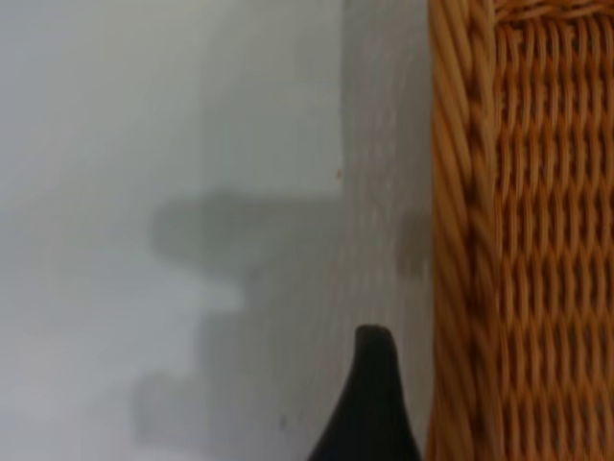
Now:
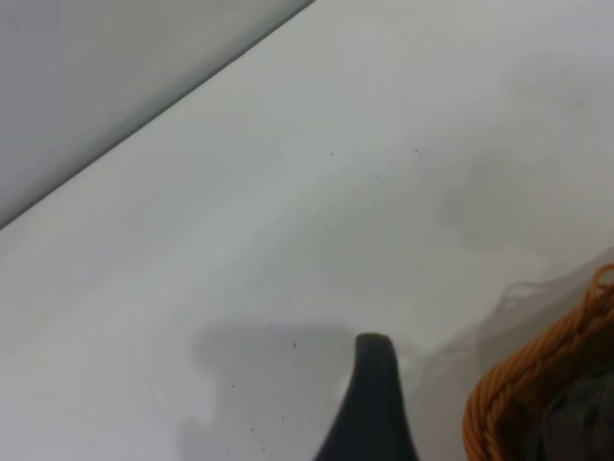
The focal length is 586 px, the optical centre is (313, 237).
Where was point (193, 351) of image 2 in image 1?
[167, 155]
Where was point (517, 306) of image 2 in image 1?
out of view
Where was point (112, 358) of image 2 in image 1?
[37, 139]
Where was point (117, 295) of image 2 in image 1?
[58, 41]
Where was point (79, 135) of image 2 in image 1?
out of view
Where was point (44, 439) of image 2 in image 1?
out of view
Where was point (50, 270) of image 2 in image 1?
out of view
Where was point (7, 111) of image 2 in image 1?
out of view
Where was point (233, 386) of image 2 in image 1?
[222, 219]
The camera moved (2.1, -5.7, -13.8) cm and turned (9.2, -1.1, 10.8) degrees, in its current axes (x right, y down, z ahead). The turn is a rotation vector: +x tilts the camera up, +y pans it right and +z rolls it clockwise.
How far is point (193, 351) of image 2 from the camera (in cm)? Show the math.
In image 1: (167, 155)
Lens distortion: small
With the camera's turn undone = (167, 155) rotated by (-9.2, 1.1, -10.8) degrees = (176, 277)
Shift in y = 277 - 351 = -74 px
Pixels from centre = 277 - 237 = 40 px
Depth = (focal length × move down - pixels from centre × move ahead) / shift = (586 × (-5.7) - 40 × (-13.8)) / (-74) = (-3340.2 - (-552)) / (-74) = -2788.2 / (-74) = 37.7 cm
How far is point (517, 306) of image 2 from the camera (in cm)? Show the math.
In image 1: out of view, so can't triangulate
Depth by eye ≈ 38.8 cm
